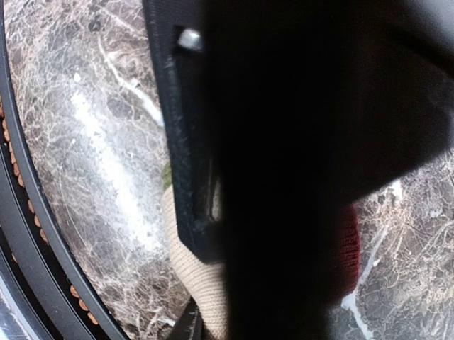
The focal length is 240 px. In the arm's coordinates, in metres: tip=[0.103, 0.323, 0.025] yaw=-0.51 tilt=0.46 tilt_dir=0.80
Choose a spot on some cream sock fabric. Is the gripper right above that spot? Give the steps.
Cream sock fabric: pixel (201, 278)
Spot straight below the gripper: (223, 257)
Error right in the picture ≈ -0.009 m
Error up in the picture ≈ 0.001 m
Picture right, in the arm's axes = (cos(yaw), sin(yaw)) = (cos(-0.51), sin(-0.51)) = (0.873, -0.488)
Picture up, in the arm's axes = (-sin(yaw), cos(yaw)) = (0.488, 0.873)
Move = error right × picture right + error up × picture up = -0.009 × (0.873, -0.488) + 0.001 × (0.488, 0.873) = (-0.007, 0.005) m
Target = tip + move = (0.103, 0.323) + (-0.007, 0.005) = (0.096, 0.328) m
Distance to move = √((-0.007)² + 0.005²) = 0.009 m
Lined up (within 0.02 m)? 0.009 < 0.02, so yes
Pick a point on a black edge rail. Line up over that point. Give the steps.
Black edge rail: pixel (73, 327)
Spot straight below the gripper: (223, 257)
Error right in the picture ≈ -0.081 m
Error up in the picture ≈ -0.059 m
Picture right, in the arm's axes = (cos(yaw), sin(yaw)) = (cos(-0.51), sin(-0.51)) = (0.873, -0.488)
Picture up, in the arm's axes = (-sin(yaw), cos(yaw)) = (0.488, 0.873)
Move = error right × picture right + error up × picture up = -0.081 × (0.873, -0.488) + (-0.059) × (0.488, 0.873) = (-0.100, -0.012) m
Target = tip + move = (0.103, 0.323) + (-0.100, -0.012) = (0.003, 0.311) m
Distance to move = √((-0.100)² + (-0.012)²) = 0.101 m
Lined up before the move (within 0.02 m)? 0.101 ≥ 0.02, so no
